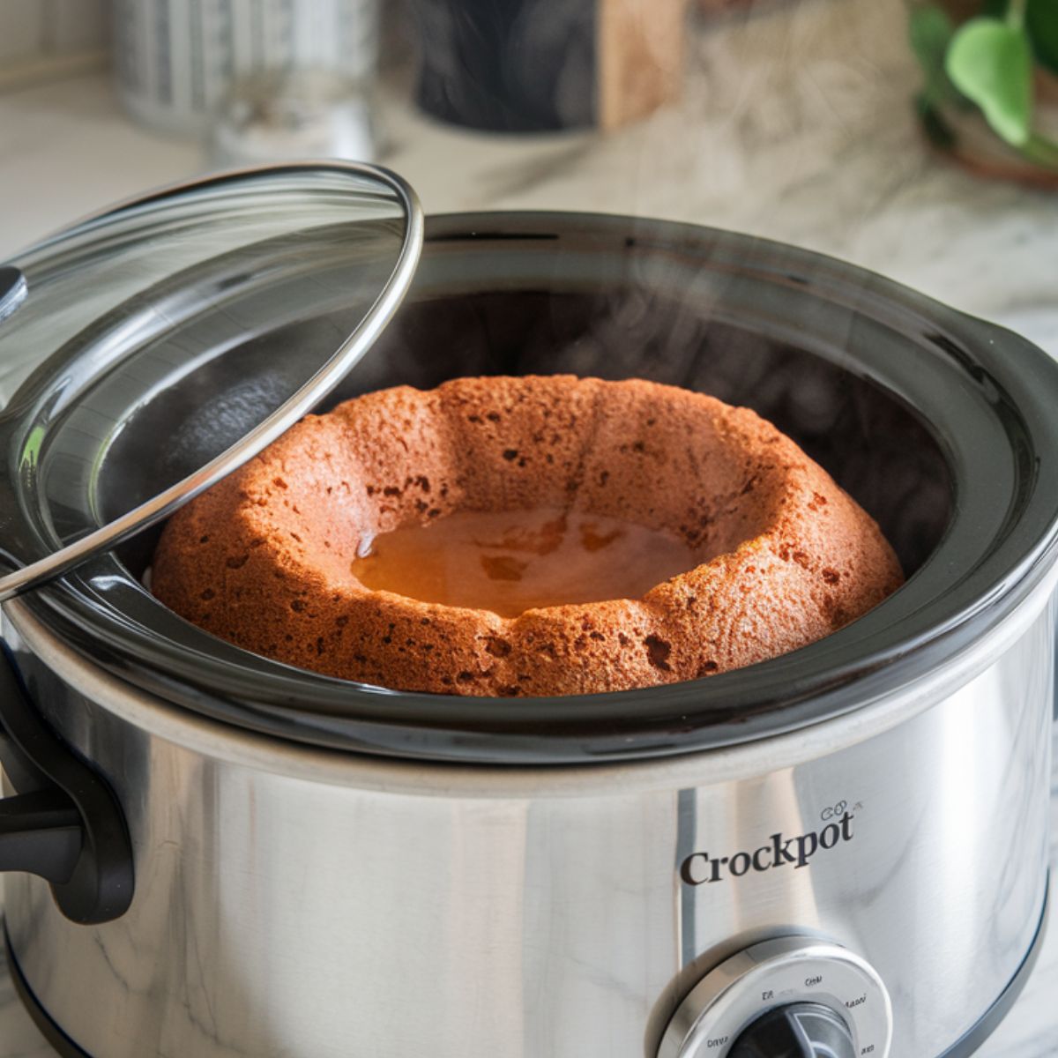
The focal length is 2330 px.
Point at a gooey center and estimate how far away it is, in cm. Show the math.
Position in the image: (520, 559)
Endpoints: (353, 562), (702, 555)
Apparent span = √((702 − 353)² + (562 − 555)²) = 349 px
Actual span ≈ 10.3 cm
Depth = focal length × actual span ÷ apparent span = 2330 × 10.3 ÷ 349 = 68.8 cm
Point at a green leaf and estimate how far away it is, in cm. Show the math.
Position in the image: (994, 74)
Endpoints: (972, 18), (1022, 143)
Apparent span = √((1022 − 972)² + (143 − 18)²) = 135 px
Actual span ≈ 6.5 cm
Depth = focal length × actual span ÷ apparent span = 2330 × 6.5 ÷ 135 = 112.2 cm
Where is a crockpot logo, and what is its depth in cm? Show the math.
Position in the image: (766, 853)
Endpoints: (681, 877), (851, 830)
Apparent span = √((851 − 681)² + (877 − 830)²) = 176 px
Actual span ≈ 4.2 cm
Depth = focal length × actual span ÷ apparent span = 2330 × 4.2 ÷ 176 = 55.6 cm
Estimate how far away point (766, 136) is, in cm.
120.4
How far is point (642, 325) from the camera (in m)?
0.749
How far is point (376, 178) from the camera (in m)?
0.663
